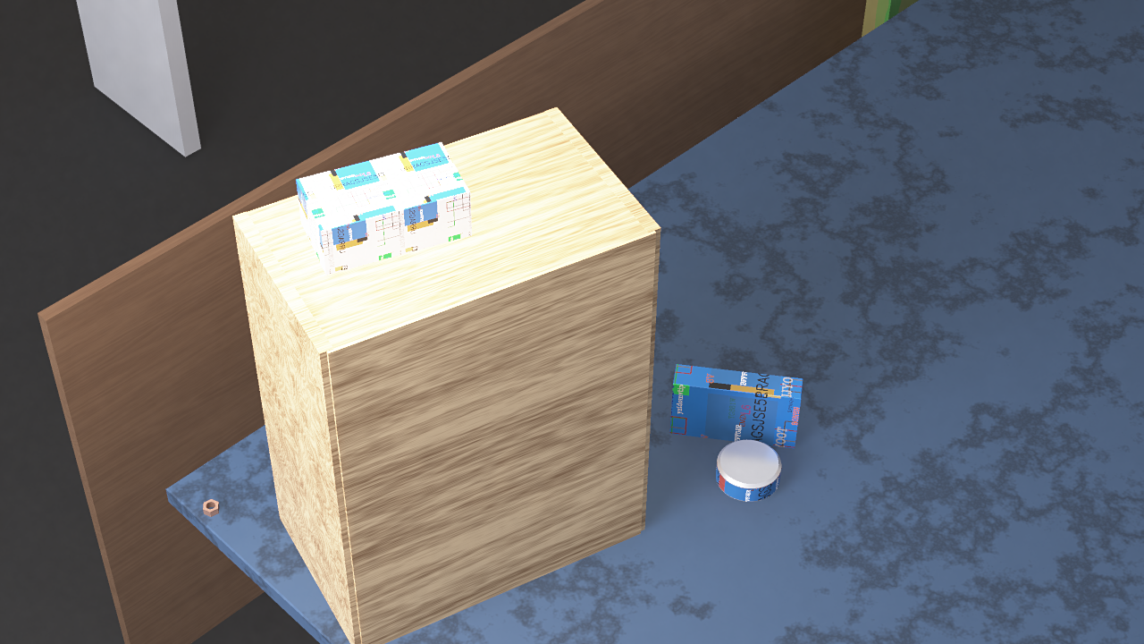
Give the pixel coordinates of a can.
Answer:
(748, 470)

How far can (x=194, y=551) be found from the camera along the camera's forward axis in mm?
3021

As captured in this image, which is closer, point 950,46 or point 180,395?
point 180,395

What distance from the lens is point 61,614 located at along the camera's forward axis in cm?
318.6

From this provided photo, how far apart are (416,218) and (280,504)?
571 millimetres

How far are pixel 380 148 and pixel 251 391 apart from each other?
422 mm

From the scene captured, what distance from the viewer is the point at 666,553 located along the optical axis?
246.8cm

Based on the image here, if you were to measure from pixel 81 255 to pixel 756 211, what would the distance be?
4.991 ft

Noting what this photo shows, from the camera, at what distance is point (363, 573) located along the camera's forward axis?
7.393 feet

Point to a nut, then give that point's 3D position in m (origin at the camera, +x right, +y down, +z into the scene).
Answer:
(211, 504), at (-0.471, 0.239, 2.514)

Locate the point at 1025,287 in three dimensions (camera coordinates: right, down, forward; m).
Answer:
(0.665, -0.050, 2.822)

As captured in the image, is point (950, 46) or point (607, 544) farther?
point (950, 46)

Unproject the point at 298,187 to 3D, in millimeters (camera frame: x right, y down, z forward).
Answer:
(-296, -146, 2084)

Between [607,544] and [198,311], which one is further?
[198,311]

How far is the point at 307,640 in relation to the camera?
3.151m

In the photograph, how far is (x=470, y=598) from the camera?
2.394 m

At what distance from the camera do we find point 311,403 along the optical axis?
2100mm

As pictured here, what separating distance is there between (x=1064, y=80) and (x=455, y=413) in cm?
147.7

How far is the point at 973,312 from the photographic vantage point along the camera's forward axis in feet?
9.135
